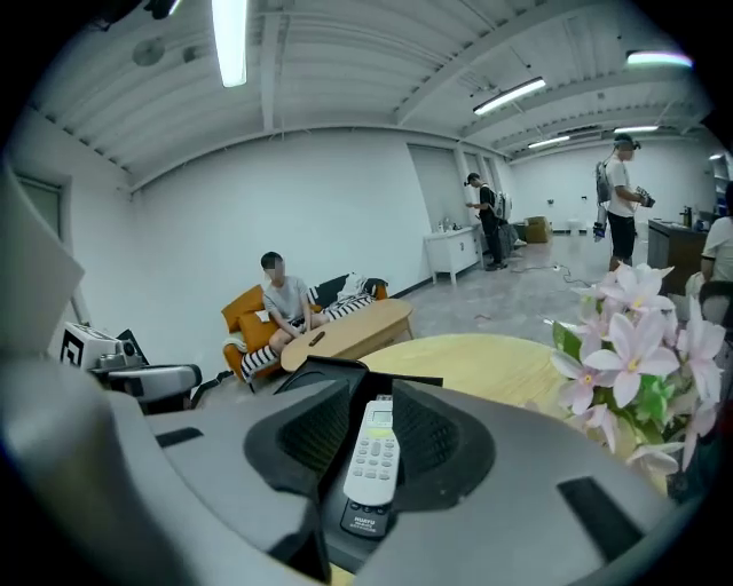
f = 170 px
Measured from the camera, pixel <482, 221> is 2.50 m away.
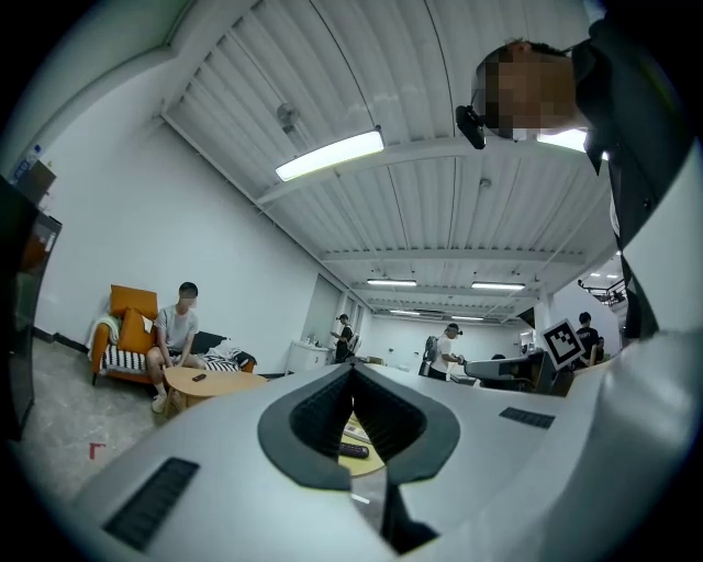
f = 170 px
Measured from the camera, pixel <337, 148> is 1.21 m away.
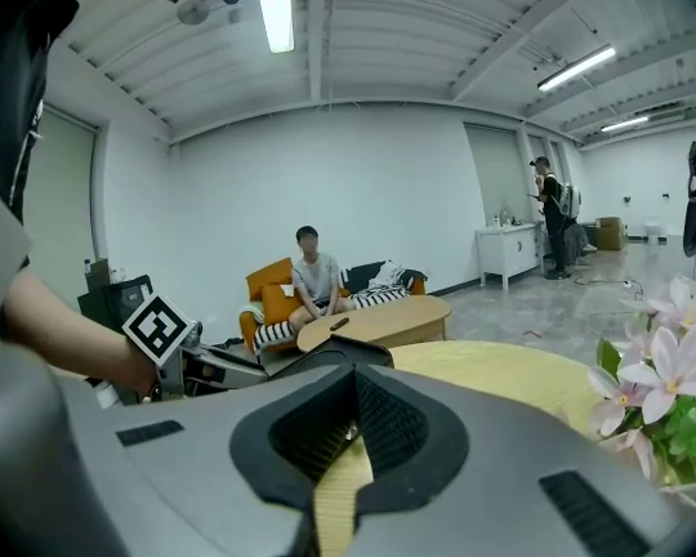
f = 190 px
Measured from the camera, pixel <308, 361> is 0.32 m away.
